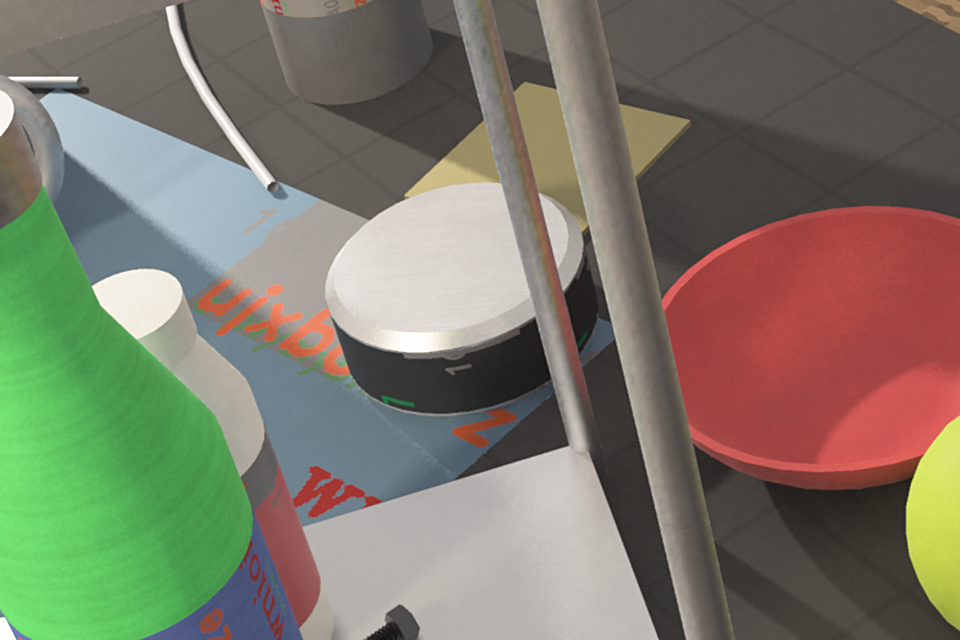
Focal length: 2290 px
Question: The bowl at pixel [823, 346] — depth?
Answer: 27.9 inches

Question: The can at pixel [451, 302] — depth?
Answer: 28.1 inches

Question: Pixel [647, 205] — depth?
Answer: 31.2 inches

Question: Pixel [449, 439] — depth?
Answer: 28.3 inches

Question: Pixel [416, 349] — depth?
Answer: 27.8 inches

